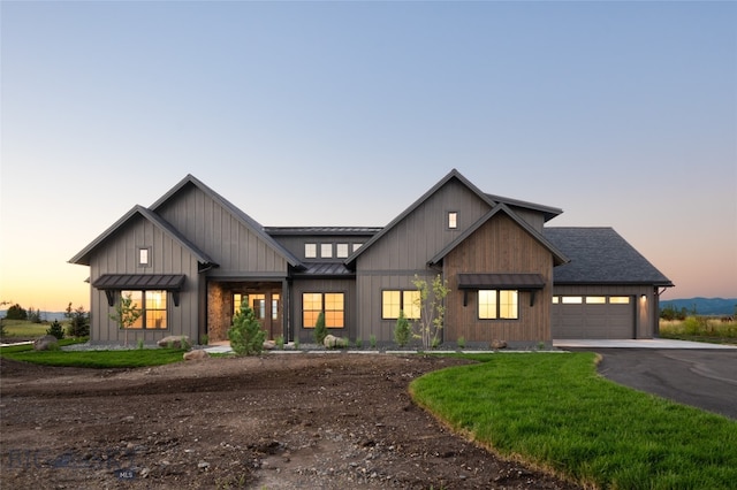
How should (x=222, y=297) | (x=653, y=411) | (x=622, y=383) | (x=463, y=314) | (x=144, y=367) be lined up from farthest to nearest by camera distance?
(x=222, y=297)
(x=463, y=314)
(x=144, y=367)
(x=622, y=383)
(x=653, y=411)

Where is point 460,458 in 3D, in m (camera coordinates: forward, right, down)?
(5.54, 1.13, 2.65)

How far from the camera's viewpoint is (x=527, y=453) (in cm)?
530

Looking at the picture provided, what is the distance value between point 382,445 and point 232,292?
1941 centimetres

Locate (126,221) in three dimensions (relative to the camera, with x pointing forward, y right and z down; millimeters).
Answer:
(20797, -11278, -1098)

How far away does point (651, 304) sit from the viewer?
24.7 metres

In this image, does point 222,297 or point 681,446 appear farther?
point 222,297

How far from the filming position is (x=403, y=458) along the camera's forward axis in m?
5.58

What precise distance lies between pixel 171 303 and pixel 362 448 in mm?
17397

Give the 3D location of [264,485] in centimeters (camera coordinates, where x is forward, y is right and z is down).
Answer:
(476, -111, 257)

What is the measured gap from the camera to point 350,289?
72.5ft

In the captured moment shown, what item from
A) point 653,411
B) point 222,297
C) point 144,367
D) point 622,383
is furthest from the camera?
point 222,297

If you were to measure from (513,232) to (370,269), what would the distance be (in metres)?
6.62

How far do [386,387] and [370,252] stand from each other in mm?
10582

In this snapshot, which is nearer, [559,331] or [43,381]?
[43,381]

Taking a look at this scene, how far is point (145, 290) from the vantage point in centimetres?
2095

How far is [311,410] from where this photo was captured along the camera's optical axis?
8383 millimetres

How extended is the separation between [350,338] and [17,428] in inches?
600

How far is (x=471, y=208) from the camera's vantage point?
2081 cm

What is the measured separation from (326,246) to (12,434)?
753 inches

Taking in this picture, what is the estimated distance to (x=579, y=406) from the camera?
23.9 feet

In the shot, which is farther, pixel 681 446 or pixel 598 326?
pixel 598 326

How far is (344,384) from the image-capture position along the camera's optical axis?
10867 mm
